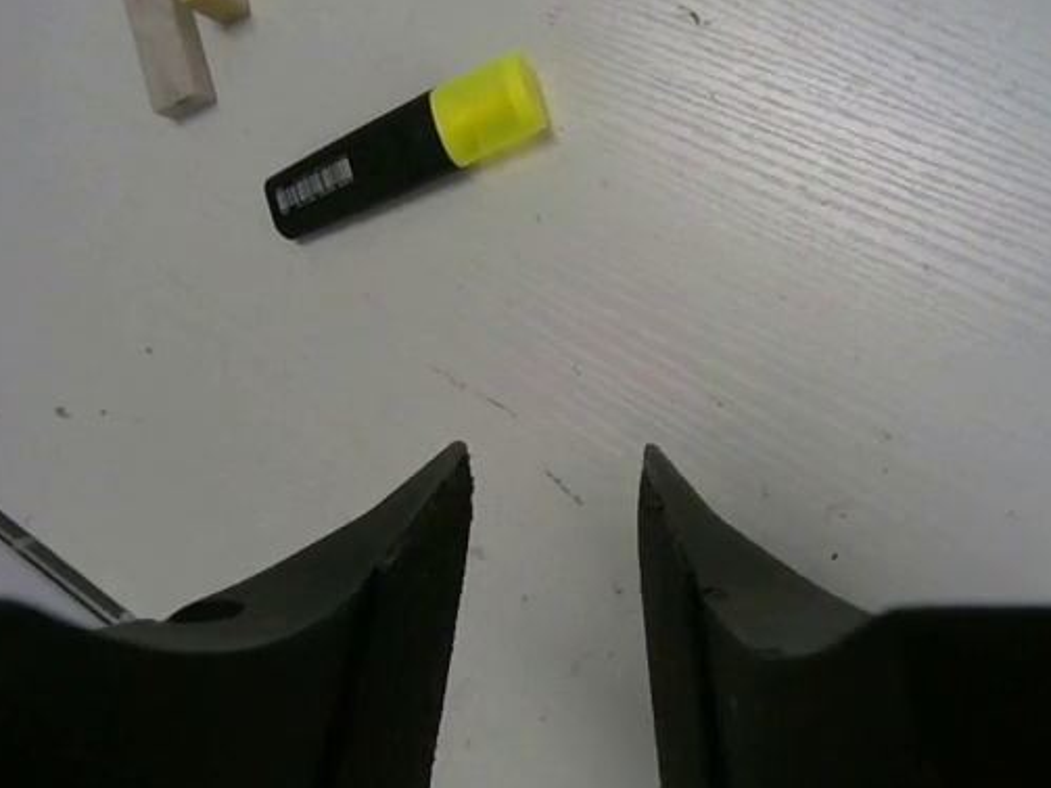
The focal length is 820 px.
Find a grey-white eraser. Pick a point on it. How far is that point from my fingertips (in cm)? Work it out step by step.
Where the fingertips would meet: at (553, 463), depth ≈ 14.9 cm
Grey-white eraser: at (176, 72), depth ≈ 29.5 cm
Forward = object depth − fingertip depth = 29.5 − 14.9 = 14.6 cm
Right of the fingertips ≈ -14.3 cm
Down from the fingertips ≈ -12.6 cm
Distance = √(forward² + right² + down²) = √(14.6² + (-14.3)² + (-12.6)²) = 24.0 cm
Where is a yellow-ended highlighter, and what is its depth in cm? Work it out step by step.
Position in the image: (483, 113)
Edges: (389, 114), (421, 184)
Size in the image = √((421 − 389)² + (184 − 114)²) = 77 px
Actual size ≈ 2.5 cm
Depth = focal length × actual size / size in the image = 820 × 2.5 / 77 = 26.6 cm
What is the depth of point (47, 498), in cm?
34.1
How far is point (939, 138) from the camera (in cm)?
23.0
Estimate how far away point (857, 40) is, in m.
0.23
